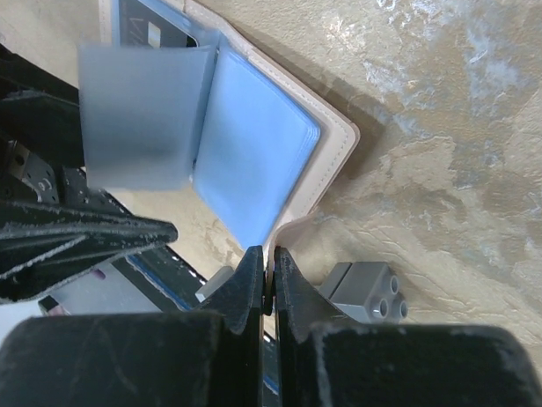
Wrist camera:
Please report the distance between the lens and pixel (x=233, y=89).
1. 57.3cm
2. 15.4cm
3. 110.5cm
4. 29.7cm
2
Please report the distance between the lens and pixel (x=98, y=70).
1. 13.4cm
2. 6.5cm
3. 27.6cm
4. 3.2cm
1
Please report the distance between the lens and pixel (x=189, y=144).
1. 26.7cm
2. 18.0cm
2
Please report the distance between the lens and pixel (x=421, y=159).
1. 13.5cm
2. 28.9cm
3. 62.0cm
1
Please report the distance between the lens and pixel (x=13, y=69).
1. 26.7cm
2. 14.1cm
2
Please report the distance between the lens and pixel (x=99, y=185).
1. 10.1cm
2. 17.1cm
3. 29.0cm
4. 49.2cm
2
